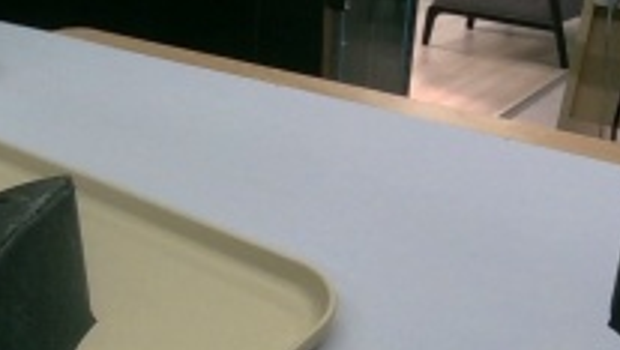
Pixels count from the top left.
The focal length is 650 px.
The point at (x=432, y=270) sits 0.300 m from the camera.
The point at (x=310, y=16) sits 1.530 m from the camera.
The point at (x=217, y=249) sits 0.302 m from the camera.
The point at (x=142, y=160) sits 0.411 m from the camera.
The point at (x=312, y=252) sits 0.314 m from the camera.
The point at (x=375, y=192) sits 0.375 m from the camera.
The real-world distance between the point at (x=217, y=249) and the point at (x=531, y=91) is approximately 2.706 m.
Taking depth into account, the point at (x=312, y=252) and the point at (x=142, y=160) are 0.151 m apart.
